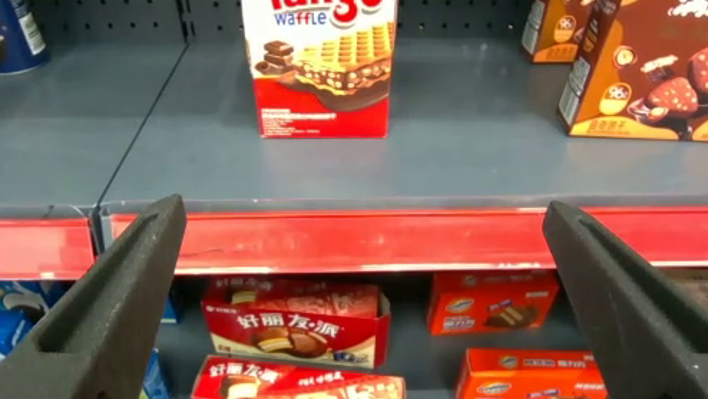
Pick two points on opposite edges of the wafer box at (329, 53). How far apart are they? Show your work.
Real span: about 11.0 cm
Opposite edges: (247, 53), (393, 53)
Apparent span = 393 - 247 = 146 px
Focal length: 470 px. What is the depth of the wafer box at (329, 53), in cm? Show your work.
Depth = focal length * real span / apparent span = 470 * 11.0 / 146 = 35.4 cm
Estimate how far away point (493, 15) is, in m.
0.535
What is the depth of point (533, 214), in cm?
32.2
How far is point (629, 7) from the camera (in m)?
0.305
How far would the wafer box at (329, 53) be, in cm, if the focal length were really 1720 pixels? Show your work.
Depth = focal length * real span / apparent span = 1720 * 11.0 / 146 = 129.6 cm
